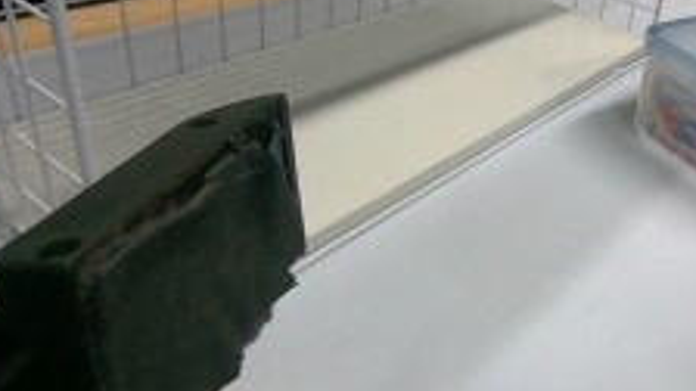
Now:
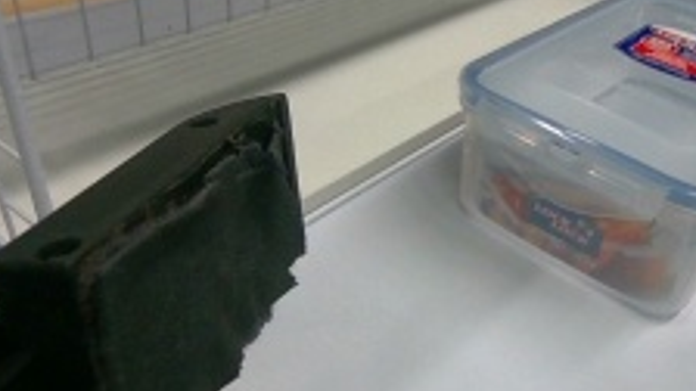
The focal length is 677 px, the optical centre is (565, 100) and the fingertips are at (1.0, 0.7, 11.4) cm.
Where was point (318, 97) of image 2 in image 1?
[350, 122]
